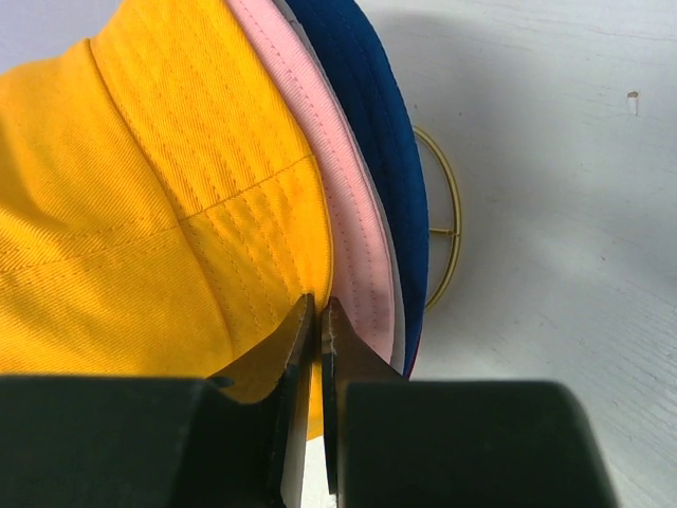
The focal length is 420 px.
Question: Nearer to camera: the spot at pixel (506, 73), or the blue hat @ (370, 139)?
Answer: Should be the blue hat @ (370, 139).

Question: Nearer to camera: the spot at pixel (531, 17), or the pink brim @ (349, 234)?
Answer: Should be the pink brim @ (349, 234).

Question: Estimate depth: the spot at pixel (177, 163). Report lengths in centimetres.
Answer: 13.5 cm from the camera.

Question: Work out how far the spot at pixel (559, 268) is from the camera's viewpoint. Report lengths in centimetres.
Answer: The camera is 19.6 cm from the spot at pixel (559, 268).

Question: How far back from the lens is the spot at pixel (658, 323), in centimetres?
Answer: It's about 16.5 cm away.

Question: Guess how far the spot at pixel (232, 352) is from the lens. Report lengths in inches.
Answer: Looks like 5.7 in.

